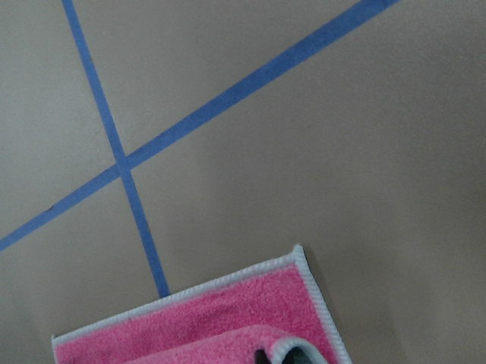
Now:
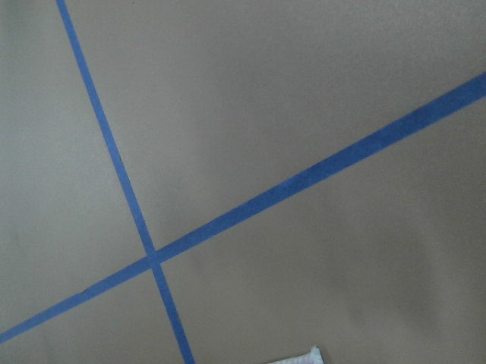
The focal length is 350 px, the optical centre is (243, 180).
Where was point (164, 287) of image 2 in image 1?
[134, 195]
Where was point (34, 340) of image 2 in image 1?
[0, 265]
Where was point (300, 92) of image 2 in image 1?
out of view
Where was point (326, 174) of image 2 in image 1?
[312, 50]
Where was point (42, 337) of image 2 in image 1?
[8, 262]
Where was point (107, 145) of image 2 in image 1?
[76, 46]
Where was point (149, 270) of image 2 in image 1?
[119, 178]
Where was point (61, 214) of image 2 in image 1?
[28, 128]
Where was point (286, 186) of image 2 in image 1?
[267, 69]
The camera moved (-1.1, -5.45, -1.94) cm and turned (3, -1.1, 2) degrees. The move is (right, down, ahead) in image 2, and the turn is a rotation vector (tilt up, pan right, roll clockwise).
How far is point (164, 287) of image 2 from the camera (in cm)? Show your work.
Same point in image 1: (134, 195)
Lens distortion: small
Without the rotation = (134, 195) rotated by (-3, 1.1, -2) degrees = (142, 217)
Disparity in y = 217 − 287 = -70 px
Pixels from centre = 217 − 180 = 37 px
Depth = (focal length × move down − pixels from centre × move ahead) / disparity = (350 × (-5.45) − 37 × (-1.94)) / (-70) = (-1907.5 − (-71.78)) / (-70) = -1835.72 / (-70) = 26.2 cm
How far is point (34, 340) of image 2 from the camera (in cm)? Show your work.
Same point in image 1: (0, 265)
Lens distortion: small
Without the rotation = (0, 265) rotated by (-3, 1.1, -2) degrees = (10, 292)
Disparity in y = 292 − 340 = -48 px
Pixels from centre = 292 − 180 = 112 px
Depth = (focal length × move down − pixels from centre × move ahead) / disparity = (350 × (-5.45) − 112 × (-1.94)) / (-48) = (-1907.5 − (-217.28)) / (-48) = -1690.22 / (-48) = 35.2 cm
